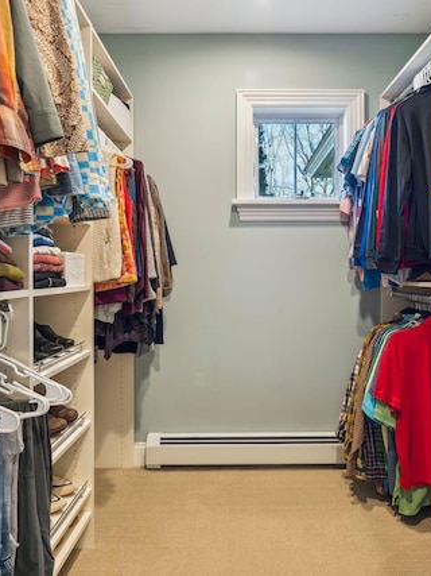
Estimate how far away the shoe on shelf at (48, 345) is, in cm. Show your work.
Edges: (35, 326), (35, 360)
Real size ≈ 12.0 cm
Size in pixels = 360 - 326 = 34 px
Focal length ≈ 450 px
Distance = focal length × real size / size in pixels = 450 × 12.0 / 34 = 158.8 cm
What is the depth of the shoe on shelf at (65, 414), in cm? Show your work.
Edges: (49, 410), (78, 418)
Real size ≈ 11.2 cm
Size in pixels = √((78 - 49)² + (418 - 410)²) = 30 px
Distance = focal length × real size / size in pixels = 450 × 11.2 / 30 = 168.0 cm
